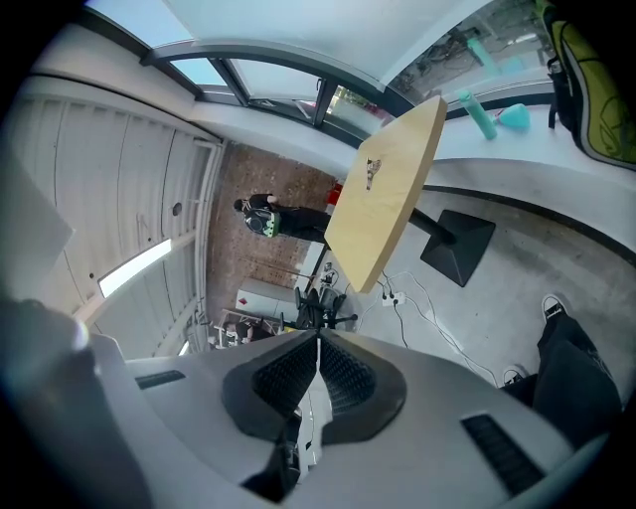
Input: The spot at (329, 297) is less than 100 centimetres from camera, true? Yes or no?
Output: No
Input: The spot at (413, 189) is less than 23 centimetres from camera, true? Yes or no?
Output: No
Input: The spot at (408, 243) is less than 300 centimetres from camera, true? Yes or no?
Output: Yes
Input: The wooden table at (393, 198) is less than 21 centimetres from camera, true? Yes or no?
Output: No
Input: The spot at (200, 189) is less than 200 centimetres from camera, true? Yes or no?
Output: No
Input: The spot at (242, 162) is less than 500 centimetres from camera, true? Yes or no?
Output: Yes
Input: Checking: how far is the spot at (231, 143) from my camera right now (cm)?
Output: Around 226 centimetres.
